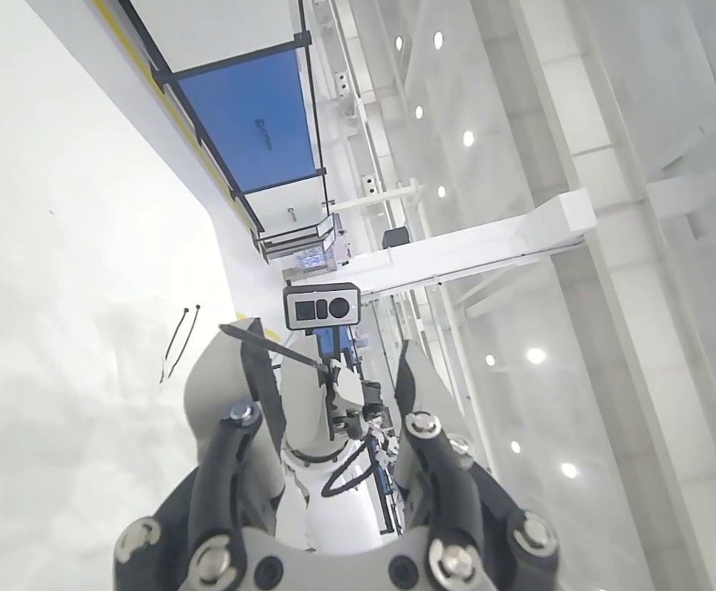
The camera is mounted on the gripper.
Prompt: i need the depth for point 170,76
[1] 0.2 m
[2] 0.9 m
[3] 2.0 m
[4] 0.4 m
Response: [3] 2.0 m

Prompt: Point 583,72 — depth?
[1] 4.3 m
[2] 6.3 m
[3] 2.9 m
Response: [3] 2.9 m

Prompt: What is the distance between the camera and point 190,152?
[1] 2.4 m
[2] 5.5 m
[3] 1.6 m
[4] 3.7 m
Response: [1] 2.4 m

Prompt: Work out how far point 528,339 is from the camera's viewpoint.
[1] 3.8 m
[2] 18.3 m
[3] 40.3 m
[4] 8.3 m
Response: [1] 3.8 m

Prompt: Could you check which is nearer to the camera, point 443,328 or point 146,499?
[1] point 146,499
[2] point 443,328
Response: [1] point 146,499

Prompt: If I drew a straight line from point 443,328 to point 170,76, how long would it be?
[1] 4.4 m
[2] 8.8 m
[3] 6.2 m
Response: [1] 4.4 m

Prompt: is point 566,499 closer than 7.6 m to the camera
[1] No
[2] Yes
Response: [2] Yes

